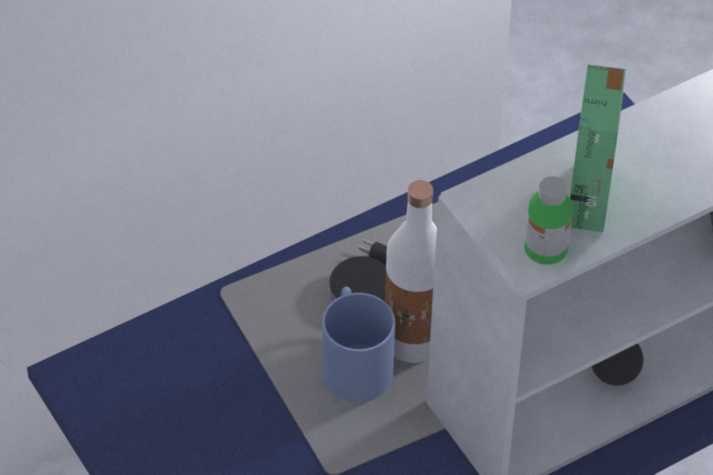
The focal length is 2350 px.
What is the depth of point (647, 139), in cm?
270.9
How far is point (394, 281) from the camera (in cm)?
289.8
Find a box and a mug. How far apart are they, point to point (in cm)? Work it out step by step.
Box: pixel (596, 146), depth ≈ 251.1 cm
Mug: pixel (358, 346), depth ≈ 301.9 cm
Offset across the image ≈ 34.9 cm
Depth offset = 301.9 - 251.1 = 50.8 cm
Total distance = √(offset across the image² + depth offset²) = √(34.9² + 50.8²) = 61.6 cm
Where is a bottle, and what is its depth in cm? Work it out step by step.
Position in the image: (412, 275)
Opposite edges: (386, 269), (434, 272)
Size in pixels = √((434 - 386)² + (272 - 269)²) = 48 px
Actual size ≈ 6.2 cm
Distance from the camera = focal length · actual size / size in pixels = 2350 · 6.2 / 48 = 303.5 cm
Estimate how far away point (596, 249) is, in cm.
260.7
